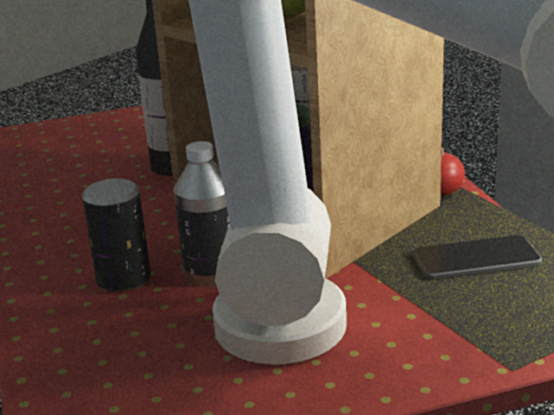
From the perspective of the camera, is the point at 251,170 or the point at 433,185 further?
the point at 433,185

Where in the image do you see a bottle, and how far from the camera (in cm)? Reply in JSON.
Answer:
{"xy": [200, 215], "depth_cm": 109.6}

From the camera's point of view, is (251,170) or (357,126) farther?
(357,126)

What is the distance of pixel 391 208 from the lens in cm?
120.6

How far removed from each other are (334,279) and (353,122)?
0.187m

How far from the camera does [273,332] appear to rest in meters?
0.981

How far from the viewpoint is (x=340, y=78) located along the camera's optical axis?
41.65 inches

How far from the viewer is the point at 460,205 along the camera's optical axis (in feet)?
4.230

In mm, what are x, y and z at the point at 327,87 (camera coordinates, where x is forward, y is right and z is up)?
(1044, 54, 130)

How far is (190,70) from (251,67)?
14.22 inches

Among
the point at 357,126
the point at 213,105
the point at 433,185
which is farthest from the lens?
the point at 433,185

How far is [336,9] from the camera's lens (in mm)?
1021

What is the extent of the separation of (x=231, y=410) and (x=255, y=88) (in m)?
0.309

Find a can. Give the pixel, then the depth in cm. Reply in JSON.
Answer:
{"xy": [117, 235], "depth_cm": 110.1}

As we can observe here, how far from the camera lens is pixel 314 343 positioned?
985 millimetres

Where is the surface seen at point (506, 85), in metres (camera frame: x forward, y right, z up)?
(2.554, 0.609, 0.323)

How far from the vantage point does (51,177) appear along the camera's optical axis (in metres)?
1.455

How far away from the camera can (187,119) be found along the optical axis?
4.085 feet

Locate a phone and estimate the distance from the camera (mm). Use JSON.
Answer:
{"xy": [476, 257], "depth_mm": 1146}

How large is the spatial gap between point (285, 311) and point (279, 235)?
3.46 inches
